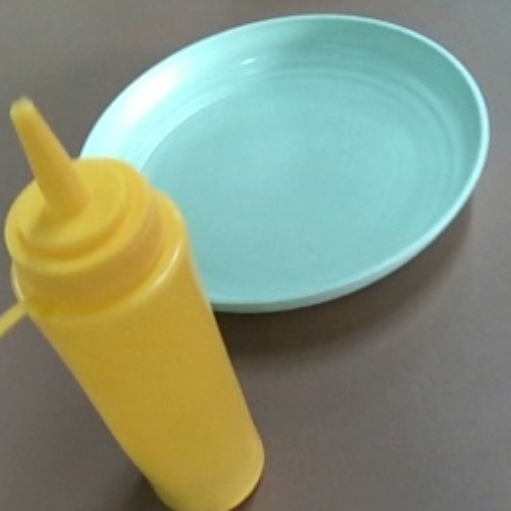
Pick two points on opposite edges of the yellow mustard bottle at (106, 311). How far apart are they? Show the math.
Physical size ~ 4.3 cm
Opposite edges: (43, 334), (198, 279)
Size in the image = sqrt((198 - 43)**2 + (334 - 279)**2) = 164 px
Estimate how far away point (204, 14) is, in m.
0.48
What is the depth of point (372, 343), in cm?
31.9
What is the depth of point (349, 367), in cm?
31.5
